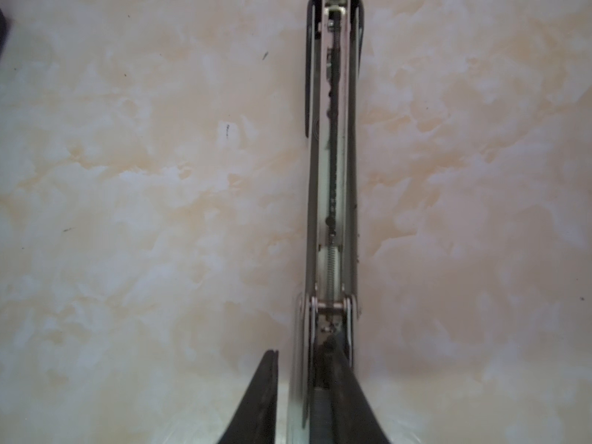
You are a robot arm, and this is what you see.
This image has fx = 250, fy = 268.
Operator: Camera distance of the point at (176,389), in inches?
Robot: Approx. 4.9 inches
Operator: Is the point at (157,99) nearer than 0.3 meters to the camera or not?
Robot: Yes
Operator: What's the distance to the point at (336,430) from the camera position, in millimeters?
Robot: Approx. 66 millimeters
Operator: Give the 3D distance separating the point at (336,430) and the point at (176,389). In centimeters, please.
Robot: Approx. 9.4 centimeters
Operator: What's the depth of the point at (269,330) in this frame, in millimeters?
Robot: Approx. 125 millimeters
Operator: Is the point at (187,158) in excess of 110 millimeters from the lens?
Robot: Yes
